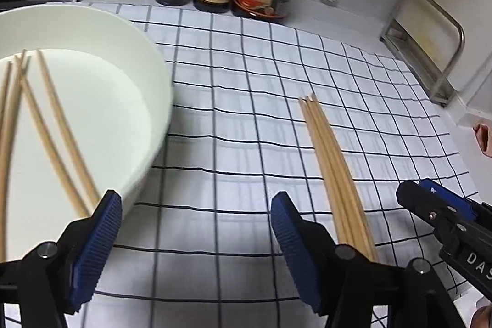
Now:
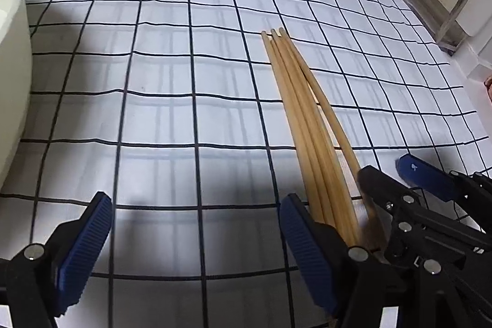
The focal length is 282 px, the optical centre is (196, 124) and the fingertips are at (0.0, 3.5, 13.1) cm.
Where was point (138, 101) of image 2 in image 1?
[223, 144]
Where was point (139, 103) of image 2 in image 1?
[224, 145]
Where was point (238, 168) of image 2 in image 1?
[289, 190]
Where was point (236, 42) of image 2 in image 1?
[281, 105]
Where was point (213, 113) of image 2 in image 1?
[272, 155]
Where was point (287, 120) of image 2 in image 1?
[317, 161]
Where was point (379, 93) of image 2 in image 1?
[380, 142]
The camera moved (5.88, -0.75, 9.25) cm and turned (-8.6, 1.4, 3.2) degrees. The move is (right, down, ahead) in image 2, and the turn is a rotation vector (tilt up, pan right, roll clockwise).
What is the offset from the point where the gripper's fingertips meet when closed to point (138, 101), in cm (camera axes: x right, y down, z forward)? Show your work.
Match in image 1: (223, 144)
Lens distortion: small
With the camera's turn undone = (223, 144) rotated by (8.6, -1.4, -3.2) degrees = (216, 100)
Shift in x = 216 - 138 = 78 px
Pixels from centre = 216 - 196 = 20 px
Depth = (focal length * move right - pixels from centre * move ahead) / shift = (282 * 5.88 - 20 * 9.25) / 78 = (1658.16 - 185) / 78 = 1473.16 / 78 = 18.9 cm
Right of the camera = (x - centre x) * depth / focal length = (138 - 196) * 18.9 / 282 = -3.9 cm
Down from the camera = (y - centre y) * depth / focal length = (101 - 124) * 18.9 / 282 = -1.5 cm
Offset = (right, down, depth) - fingertips = (-3.9, -1.5, 18.9) - (0.0, 3.5, 13.1) = (-3.9, -5.0, 5.8) cm
Is that point where the fingertips would close? no
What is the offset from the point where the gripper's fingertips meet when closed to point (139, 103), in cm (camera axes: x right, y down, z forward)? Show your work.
Match in image 1: (224, 145)
Lens distortion: small
With the camera's turn undone = (224, 145) rotated by (8.6, -1.4, -3.2) degrees = (217, 101)
Shift in x = 217 - 139 = 78 px
Pixels from centre = 217 - 196 = 21 px
Depth = (focal length * move right - pixels from centre * move ahead) / shift = (282 * 5.88 - 21 * 9.25) / 78 = (1658.16 - 194.25) / 78 = 1463.91 / 78 = 18.8 cm
Right of the camera = (x - centre x) * depth / focal length = (139 - 196) * 18.8 / 282 = -3.8 cm
Down from the camera = (y - centre y) * depth / focal length = (103 - 124) * 18.8 / 282 = -1.4 cm
Offset = (right, down, depth) - fingertips = (-3.8, -1.4, 18.8) - (0.0, 3.5, 13.1) = (-3.8, -4.9, 5.7) cm
Is that point where the fingertips would close? no
